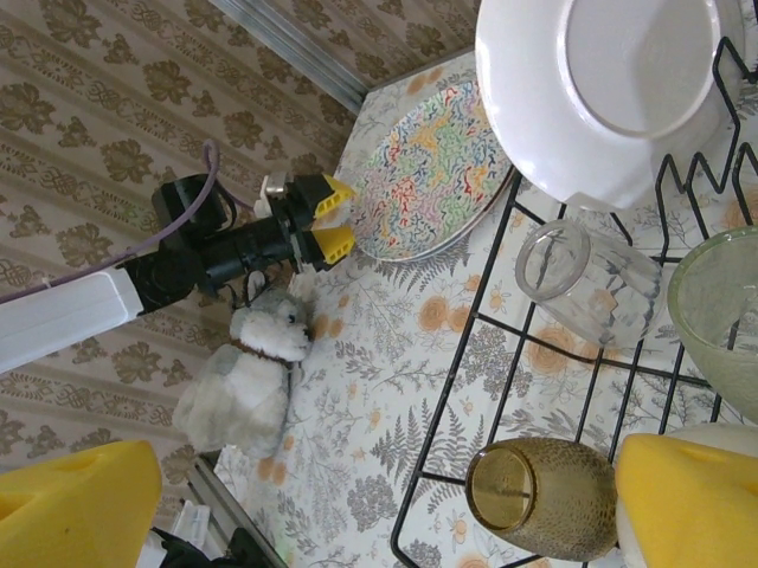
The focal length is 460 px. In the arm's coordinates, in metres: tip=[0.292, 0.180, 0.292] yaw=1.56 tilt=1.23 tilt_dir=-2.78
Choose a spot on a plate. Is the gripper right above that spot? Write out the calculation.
Plate: at (598, 88)
Spot straight below the gripper: (751, 554)
Error right in the image ~ 0.051 m, ignoring height (the point only appears left of the landing spot because of the viewpoint)
Error up in the image ~ 0.232 m
Image right, in the arm's axes = (cos(yaw), sin(yaw)) = (cos(1.56), sin(1.56)) = (0.011, 1.000)
Image up, in the arm's axes = (-sin(yaw), cos(yaw)) = (-1.000, 0.011)
Move = error right * image right + error up * image up = 0.051 * (0.011, 1.000) + 0.232 * (-1.000, 0.011) = (-0.231, 0.054) m
Target = tip + move = (0.292, 0.180) + (-0.231, 0.054) = (0.061, 0.234) m
Distance to move = sqrt((-0.231)**2 + 0.054**2) = 0.237 m
Lined up (within 0.02 m)? 0.237 >= 0.02, so no
